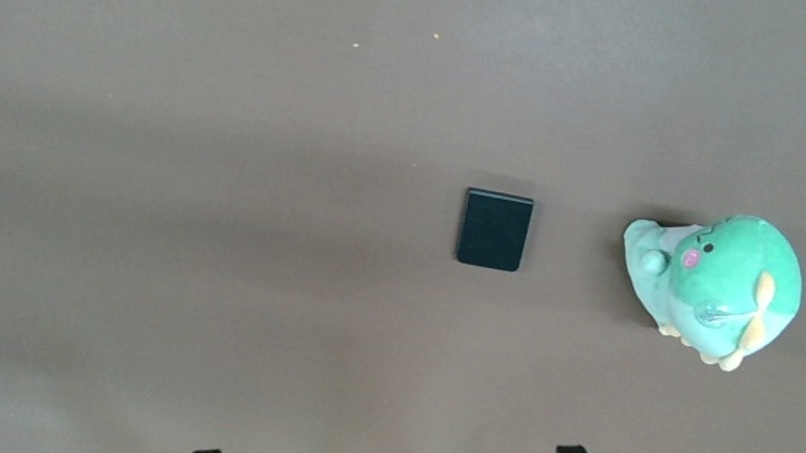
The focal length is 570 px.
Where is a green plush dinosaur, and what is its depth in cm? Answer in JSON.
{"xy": [716, 283], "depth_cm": 46.2}
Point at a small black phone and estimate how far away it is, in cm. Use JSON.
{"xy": [496, 229], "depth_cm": 62.6}
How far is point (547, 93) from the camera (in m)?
0.587
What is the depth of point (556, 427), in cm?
70.3
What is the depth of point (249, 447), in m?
0.738
